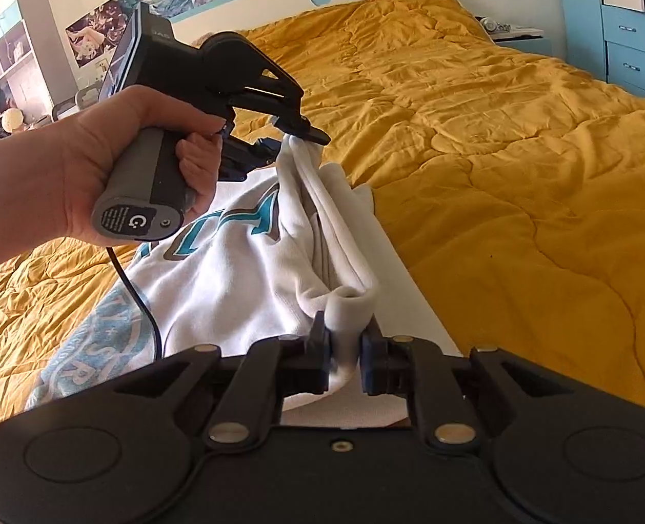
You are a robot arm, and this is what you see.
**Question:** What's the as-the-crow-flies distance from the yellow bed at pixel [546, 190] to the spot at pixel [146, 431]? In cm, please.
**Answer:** Best guess: 30.9 centimeters.

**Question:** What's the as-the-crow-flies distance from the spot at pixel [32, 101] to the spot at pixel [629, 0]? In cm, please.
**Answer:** Best guess: 299.0 centimeters.

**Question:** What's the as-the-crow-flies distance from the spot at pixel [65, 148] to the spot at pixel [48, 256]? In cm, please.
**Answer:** Best guess: 46.7 centimeters.

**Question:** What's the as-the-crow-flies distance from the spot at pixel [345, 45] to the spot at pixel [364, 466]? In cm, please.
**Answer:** Best guess: 142.3 centimeters.

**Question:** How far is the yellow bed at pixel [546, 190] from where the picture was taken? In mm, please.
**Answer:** Depth: 266 millimeters.

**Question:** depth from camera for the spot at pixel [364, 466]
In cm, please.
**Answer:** 5.2 centimeters, roughly.

